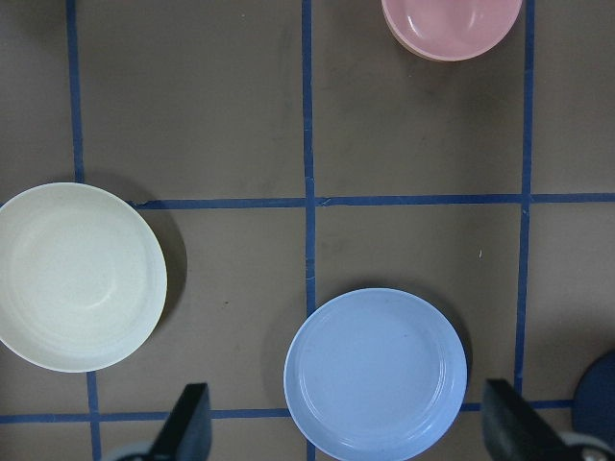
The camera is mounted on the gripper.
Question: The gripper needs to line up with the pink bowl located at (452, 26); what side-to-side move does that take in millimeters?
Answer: 136 mm to the right.

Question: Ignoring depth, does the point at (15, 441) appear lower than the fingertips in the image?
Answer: Yes.

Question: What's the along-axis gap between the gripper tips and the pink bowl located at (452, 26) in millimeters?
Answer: 335 mm.

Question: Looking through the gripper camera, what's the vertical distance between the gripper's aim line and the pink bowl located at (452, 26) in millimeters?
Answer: 236 mm up.

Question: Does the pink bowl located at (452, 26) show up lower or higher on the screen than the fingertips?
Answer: Higher.

